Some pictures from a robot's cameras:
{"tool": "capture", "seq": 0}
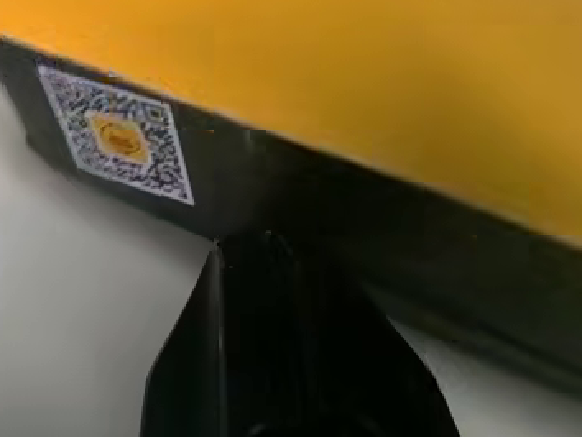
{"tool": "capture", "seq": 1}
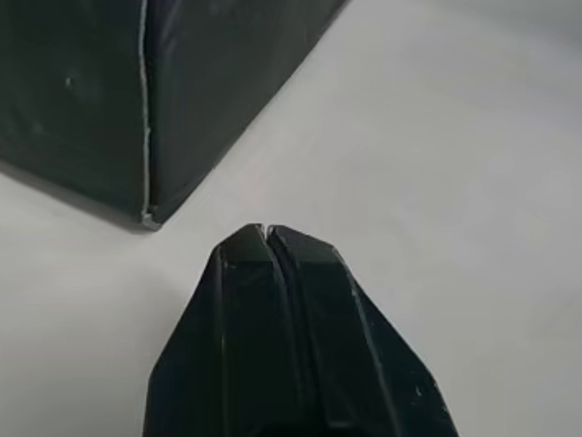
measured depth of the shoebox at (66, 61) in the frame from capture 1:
12.5 cm.
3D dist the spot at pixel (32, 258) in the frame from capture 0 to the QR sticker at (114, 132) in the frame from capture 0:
2.5 cm.
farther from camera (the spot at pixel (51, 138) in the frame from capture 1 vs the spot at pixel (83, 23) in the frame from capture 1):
The spot at pixel (51, 138) in the frame from capture 1.
